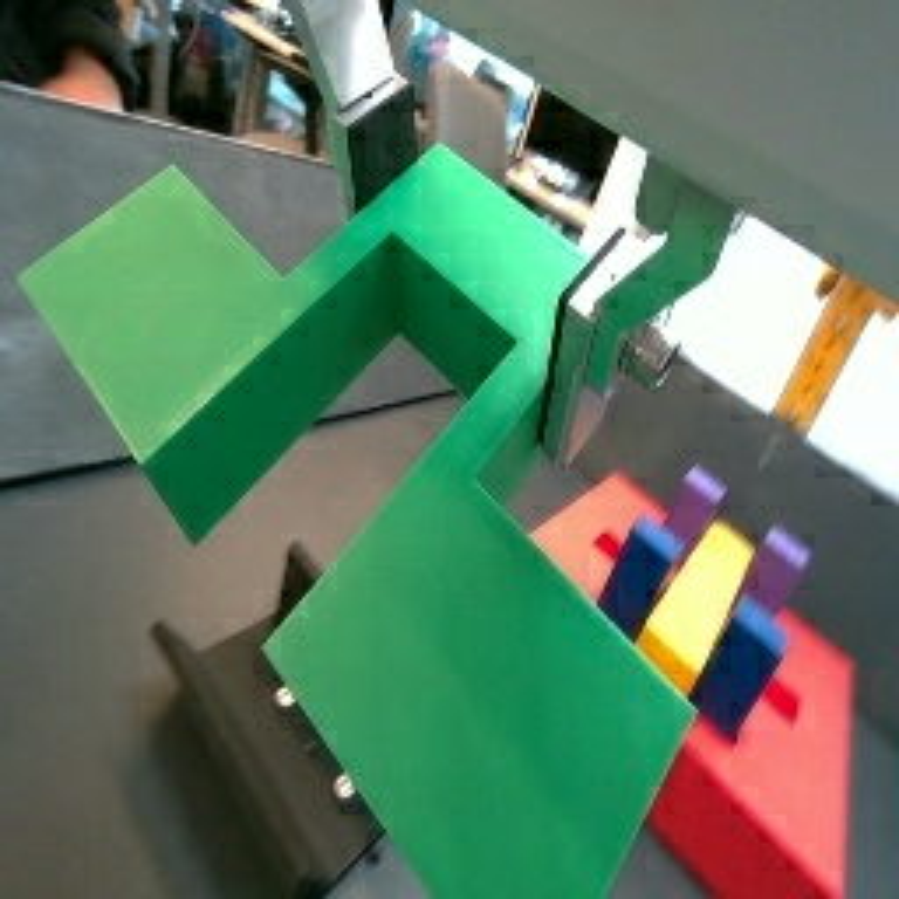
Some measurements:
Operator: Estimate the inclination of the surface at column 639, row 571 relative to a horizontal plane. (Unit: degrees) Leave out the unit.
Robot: 87
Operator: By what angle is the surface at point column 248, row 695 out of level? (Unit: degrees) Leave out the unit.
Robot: 1
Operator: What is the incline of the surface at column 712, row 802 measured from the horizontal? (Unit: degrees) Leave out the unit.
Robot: 88
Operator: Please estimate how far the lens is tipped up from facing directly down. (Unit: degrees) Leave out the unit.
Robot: 64
